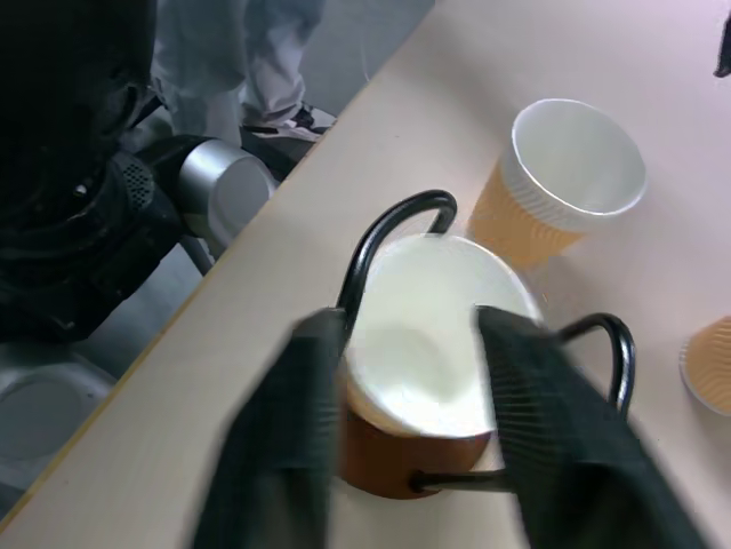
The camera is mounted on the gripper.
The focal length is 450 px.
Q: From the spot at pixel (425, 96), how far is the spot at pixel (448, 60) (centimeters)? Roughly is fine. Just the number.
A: 5
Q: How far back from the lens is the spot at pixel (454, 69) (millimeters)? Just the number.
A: 360
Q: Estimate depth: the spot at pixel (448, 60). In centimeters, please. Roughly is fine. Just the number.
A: 36
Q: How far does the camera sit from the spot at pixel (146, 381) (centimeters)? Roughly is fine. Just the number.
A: 23
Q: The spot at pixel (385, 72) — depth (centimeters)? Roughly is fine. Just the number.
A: 35
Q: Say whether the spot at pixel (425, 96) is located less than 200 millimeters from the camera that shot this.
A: Nope.
